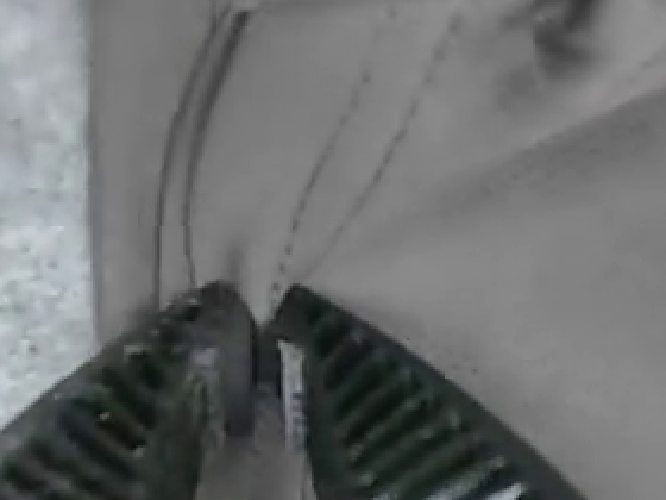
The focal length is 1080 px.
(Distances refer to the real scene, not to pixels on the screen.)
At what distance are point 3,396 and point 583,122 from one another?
77mm

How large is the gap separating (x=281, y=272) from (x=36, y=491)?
0.04 m

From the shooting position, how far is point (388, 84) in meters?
0.11

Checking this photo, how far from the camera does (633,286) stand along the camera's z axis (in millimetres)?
127

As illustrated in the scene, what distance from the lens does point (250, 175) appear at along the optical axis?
0.12 m

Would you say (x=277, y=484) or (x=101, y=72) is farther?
(x=277, y=484)

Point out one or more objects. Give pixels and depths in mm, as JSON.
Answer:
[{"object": "dark shirt", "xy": [638, 213], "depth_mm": 122}]

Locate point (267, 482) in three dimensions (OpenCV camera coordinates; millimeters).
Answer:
(-8, 29, 136)

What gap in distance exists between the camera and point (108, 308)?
12.7cm

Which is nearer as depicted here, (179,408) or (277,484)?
(179,408)

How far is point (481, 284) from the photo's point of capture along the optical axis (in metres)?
0.13

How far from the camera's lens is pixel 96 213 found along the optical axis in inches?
4.74

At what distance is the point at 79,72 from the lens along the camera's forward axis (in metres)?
0.11

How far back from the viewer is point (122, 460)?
0.330 feet

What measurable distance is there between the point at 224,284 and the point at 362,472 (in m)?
0.03

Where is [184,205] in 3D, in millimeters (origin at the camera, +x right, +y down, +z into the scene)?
(-16, -5, 119)

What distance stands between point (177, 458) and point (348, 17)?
1.87 inches
